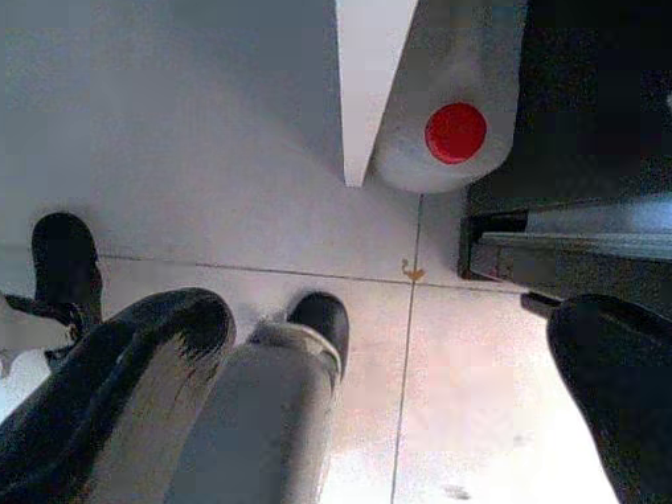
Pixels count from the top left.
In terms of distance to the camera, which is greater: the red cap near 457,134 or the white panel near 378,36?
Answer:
the red cap
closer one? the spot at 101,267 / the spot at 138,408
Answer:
the spot at 138,408
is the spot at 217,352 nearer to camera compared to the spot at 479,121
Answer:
yes
